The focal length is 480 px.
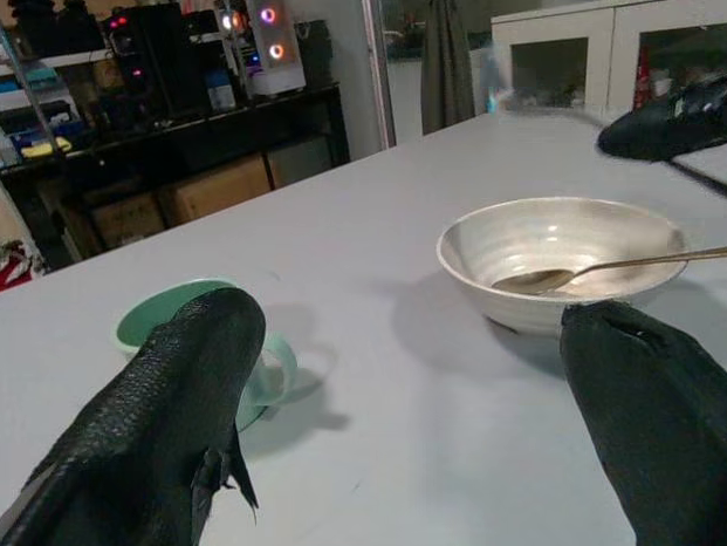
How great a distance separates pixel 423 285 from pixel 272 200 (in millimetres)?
370

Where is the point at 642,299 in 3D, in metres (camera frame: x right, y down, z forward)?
(0.156, 0.015, 0.264)

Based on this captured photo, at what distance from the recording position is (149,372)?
6.7cm

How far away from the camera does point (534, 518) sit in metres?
0.216

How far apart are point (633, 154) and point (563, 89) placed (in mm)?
1120

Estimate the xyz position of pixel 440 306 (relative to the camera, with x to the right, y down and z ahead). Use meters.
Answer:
(0.061, 0.027, 0.378)

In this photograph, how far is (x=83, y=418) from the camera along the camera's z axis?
0.201 feet

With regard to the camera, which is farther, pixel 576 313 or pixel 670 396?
pixel 576 313

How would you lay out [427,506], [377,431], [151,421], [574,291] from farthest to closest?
1. [574,291]
2. [377,431]
3. [427,506]
4. [151,421]

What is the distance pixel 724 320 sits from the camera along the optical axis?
0.312 m

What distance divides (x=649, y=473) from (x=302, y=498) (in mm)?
208

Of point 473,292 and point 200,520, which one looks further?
point 473,292

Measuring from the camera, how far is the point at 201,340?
0.246 feet

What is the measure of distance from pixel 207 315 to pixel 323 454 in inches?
8.39

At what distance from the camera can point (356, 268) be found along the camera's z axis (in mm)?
461

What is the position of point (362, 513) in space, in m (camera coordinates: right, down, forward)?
(-0.001, 0.118, 0.233)

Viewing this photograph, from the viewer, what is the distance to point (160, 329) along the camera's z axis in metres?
0.075

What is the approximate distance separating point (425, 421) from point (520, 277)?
144mm

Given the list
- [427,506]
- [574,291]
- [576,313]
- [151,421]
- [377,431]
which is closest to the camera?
[151,421]

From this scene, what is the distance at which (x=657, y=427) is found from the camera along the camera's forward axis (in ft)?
0.229

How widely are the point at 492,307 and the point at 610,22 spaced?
1044 millimetres

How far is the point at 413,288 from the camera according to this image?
40.8 centimetres
